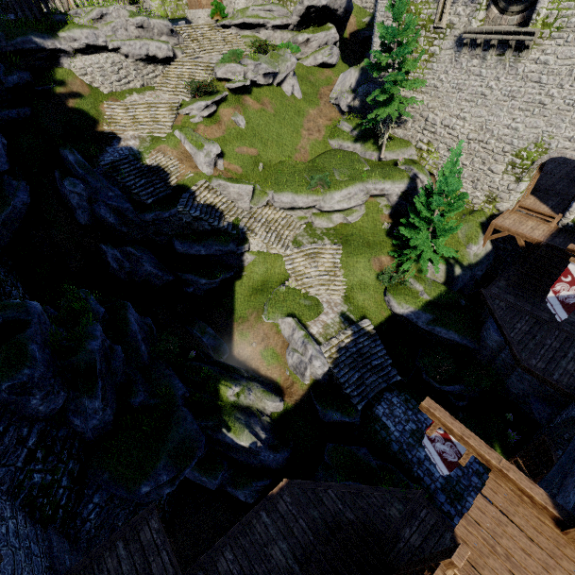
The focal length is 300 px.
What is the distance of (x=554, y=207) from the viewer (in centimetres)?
2109

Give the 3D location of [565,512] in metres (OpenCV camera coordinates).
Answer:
(5.49, 4.45, 6.03)

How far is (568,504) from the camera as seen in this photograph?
6.92 meters

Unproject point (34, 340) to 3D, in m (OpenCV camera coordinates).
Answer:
(-8.60, 1.80, 10.20)

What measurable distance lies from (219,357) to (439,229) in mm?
15787

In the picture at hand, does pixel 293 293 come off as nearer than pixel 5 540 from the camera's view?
No

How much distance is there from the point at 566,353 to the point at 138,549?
20524 mm

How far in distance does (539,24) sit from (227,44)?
24428 mm

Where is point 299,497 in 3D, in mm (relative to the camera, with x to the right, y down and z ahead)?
(477, 8136, 11743)

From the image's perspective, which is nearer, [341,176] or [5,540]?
[5,540]

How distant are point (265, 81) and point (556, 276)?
2610cm

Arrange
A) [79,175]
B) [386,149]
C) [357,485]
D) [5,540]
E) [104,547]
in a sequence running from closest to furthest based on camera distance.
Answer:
[5,540] → [104,547] → [357,485] → [79,175] → [386,149]

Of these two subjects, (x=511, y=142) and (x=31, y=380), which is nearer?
(x=31, y=380)

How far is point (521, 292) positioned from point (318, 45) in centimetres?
2902

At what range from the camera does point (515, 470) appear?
6.57 m

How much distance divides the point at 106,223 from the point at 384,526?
70.3ft

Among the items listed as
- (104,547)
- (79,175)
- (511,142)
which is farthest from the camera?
(511,142)

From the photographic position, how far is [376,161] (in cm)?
2507

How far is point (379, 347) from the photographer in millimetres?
18894

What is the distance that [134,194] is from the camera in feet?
64.7

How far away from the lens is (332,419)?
16.8m

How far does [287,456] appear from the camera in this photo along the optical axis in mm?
15959

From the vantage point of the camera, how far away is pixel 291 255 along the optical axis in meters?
21.7
